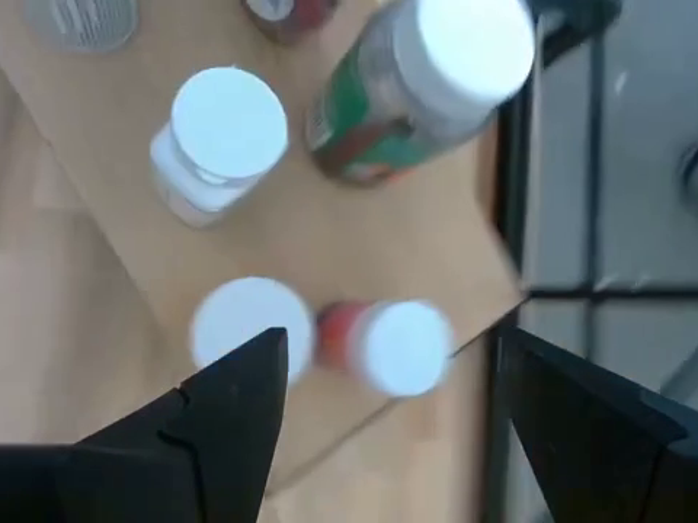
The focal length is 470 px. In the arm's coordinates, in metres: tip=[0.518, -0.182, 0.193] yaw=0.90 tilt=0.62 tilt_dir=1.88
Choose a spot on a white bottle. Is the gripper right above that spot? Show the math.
White bottle: at (220, 143)
Spot straight below the gripper: (303, 340)
Offset right in the image ≈ -0.036 m
Offset up in the image ≈ 0.067 m
Image right, in the arm's axes = (cos(yaw), sin(yaw)) = (cos(0.90), sin(0.90)) = (0.622, 0.783)
Image up, in the arm's axes = (-sin(yaw), cos(yaw)) = (-0.783, 0.622)
Move = offset right · image right + offset up · image up = -0.036 · (0.622, 0.783) + 0.067 · (-0.783, 0.622) = (-0.075, 0.013) m
Goal = tip + move = (0.518, -0.182) + (-0.075, 0.013) = (0.443, -0.169) m
Length of the move = √((-0.075)² + 0.013²) = 0.076 m
Lined up (within 0.02 m)? 0.076 ≥ 0.02, so no
